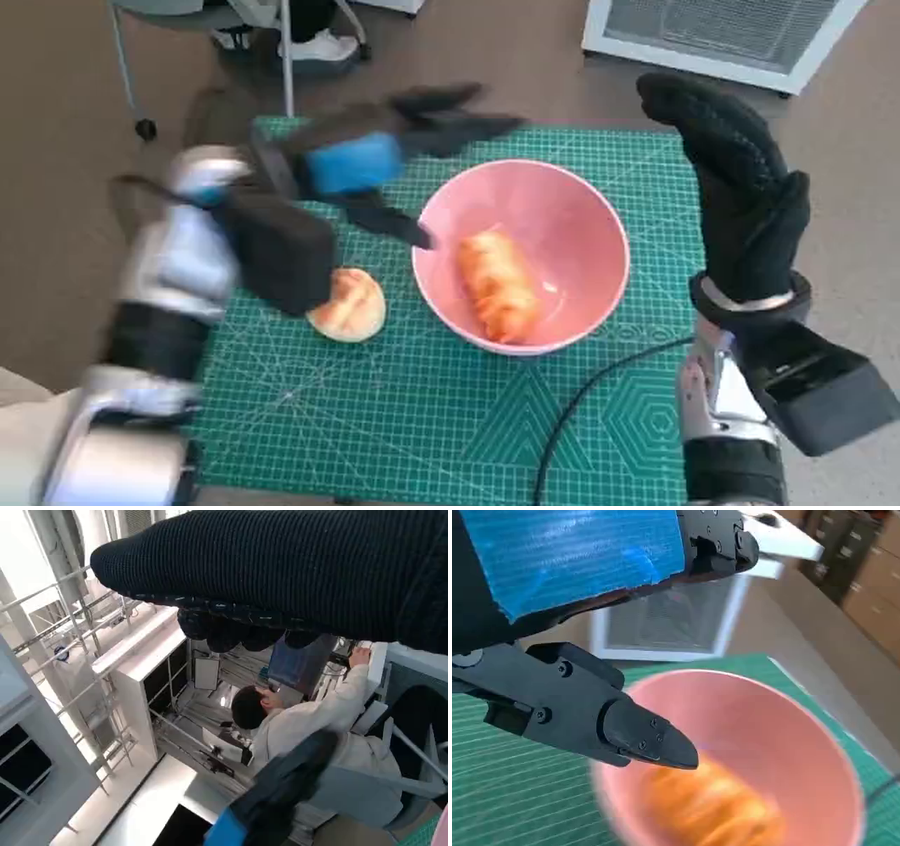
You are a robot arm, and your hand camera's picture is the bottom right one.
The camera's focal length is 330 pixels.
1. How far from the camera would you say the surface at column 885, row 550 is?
2.09m
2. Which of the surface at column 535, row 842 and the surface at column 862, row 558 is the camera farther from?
the surface at column 862, row 558
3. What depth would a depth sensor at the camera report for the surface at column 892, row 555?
2.04m
